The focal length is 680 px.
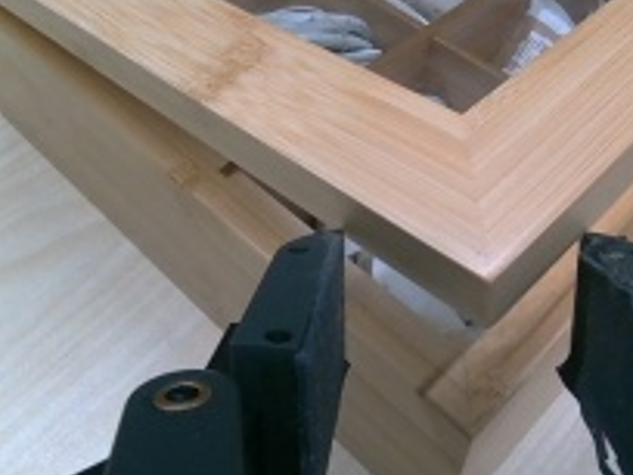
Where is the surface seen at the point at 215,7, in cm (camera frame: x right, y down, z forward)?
(-2.1, -5.0, 15.2)

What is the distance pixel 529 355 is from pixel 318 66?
0.219ft

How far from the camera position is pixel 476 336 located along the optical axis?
0.127 meters

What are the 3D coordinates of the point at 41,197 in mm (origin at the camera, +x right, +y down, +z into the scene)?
(-97, -14, 256)

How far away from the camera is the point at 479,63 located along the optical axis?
17.4cm

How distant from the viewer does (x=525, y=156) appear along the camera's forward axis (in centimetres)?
9.6

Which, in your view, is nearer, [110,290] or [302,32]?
[302,32]

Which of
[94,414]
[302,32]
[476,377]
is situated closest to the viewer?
[476,377]

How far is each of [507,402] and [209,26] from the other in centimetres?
9.7

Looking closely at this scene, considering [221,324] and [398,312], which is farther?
[221,324]

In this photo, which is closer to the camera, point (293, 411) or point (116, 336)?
point (293, 411)

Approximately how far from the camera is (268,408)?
74 millimetres

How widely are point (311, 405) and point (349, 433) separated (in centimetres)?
10.8

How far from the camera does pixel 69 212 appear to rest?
251 mm

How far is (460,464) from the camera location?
5.07 inches

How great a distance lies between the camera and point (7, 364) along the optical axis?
8.53 inches

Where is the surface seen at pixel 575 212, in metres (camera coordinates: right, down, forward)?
(0.037, -0.004, 0.093)

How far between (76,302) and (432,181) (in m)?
0.163

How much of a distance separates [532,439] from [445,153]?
12.0 cm

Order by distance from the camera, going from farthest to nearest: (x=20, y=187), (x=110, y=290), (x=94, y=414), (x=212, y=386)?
(x=20, y=187) > (x=110, y=290) > (x=94, y=414) > (x=212, y=386)

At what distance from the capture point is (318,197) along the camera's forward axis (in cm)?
10.9

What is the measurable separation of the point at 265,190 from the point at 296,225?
1.6 cm

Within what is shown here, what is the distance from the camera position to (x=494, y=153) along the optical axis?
3.84 inches
